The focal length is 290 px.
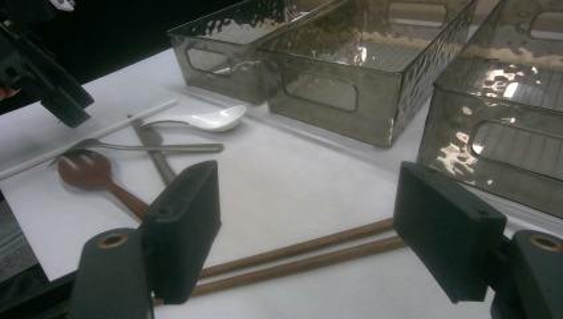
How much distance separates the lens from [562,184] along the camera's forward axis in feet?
0.59

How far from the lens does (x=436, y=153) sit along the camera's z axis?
0.23 m

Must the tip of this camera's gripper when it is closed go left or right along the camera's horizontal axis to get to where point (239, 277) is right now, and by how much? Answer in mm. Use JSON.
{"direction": "left", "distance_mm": 36}

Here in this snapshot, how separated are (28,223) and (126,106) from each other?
7.76 inches

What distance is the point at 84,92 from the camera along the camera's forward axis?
0.36 meters

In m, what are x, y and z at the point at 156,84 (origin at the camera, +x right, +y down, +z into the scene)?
(-0.194, -0.119, 0.447)

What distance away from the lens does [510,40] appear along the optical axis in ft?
1.17

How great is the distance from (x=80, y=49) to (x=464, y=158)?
0.63 m

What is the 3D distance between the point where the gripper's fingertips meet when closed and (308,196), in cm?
13.1

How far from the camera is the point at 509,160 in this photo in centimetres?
23.0

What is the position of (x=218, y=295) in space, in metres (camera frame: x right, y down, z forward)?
(-0.040, 0.088, 0.186)

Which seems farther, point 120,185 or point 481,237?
point 120,185

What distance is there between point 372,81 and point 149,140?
247mm

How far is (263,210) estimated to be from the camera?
0.23 metres

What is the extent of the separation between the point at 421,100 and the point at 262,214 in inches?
8.08

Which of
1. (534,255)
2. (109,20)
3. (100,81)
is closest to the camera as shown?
(534,255)

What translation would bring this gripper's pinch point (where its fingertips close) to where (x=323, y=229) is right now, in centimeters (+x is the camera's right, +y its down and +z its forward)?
(2.3, 4.3, 10.2)

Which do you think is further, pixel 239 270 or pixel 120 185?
pixel 120 185

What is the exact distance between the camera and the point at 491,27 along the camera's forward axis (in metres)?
0.32

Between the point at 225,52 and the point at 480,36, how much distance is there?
265 millimetres

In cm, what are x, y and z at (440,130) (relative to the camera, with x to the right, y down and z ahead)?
(11.8, -2.2, 21.2)

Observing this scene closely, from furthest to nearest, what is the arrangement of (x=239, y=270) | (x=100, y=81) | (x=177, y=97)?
(x=100, y=81) → (x=177, y=97) → (x=239, y=270)

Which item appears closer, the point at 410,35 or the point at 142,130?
the point at 142,130

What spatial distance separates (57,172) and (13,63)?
0.11 metres

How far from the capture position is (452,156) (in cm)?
21.7

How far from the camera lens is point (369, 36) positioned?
0.47 metres

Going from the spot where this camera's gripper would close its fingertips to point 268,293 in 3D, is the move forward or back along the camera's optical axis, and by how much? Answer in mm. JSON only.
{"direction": "forward", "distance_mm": 72}
